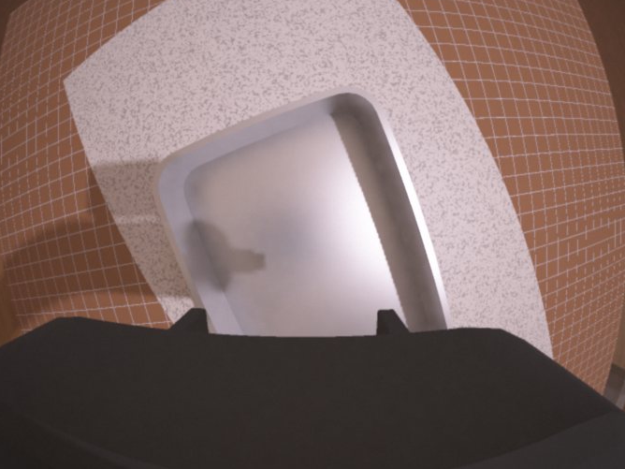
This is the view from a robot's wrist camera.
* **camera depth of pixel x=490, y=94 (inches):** 9
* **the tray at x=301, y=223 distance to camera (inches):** 9
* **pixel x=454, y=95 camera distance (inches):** 9
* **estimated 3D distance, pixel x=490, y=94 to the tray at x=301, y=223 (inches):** 9
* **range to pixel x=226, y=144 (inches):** 8
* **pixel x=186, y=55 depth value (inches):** 9
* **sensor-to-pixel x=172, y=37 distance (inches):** 8
